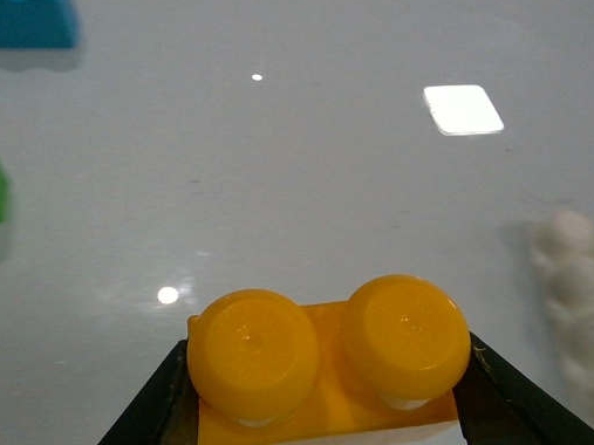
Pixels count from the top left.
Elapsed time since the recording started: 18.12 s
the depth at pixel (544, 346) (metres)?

about 0.251 m

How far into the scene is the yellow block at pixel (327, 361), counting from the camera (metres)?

about 0.096 m

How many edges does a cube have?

A cube has 12 edges.

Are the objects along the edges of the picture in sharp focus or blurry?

Blurry.

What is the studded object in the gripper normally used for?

It is normally used for building toy structures by snapping it together with other bricks.

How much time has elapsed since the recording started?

18.12 seconds have elapsed since the recording started.

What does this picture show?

A yellow-orange toy brick with two round studs is held between black gripper fingers above a shiny grey surface, with a few blurry objects around the edges.

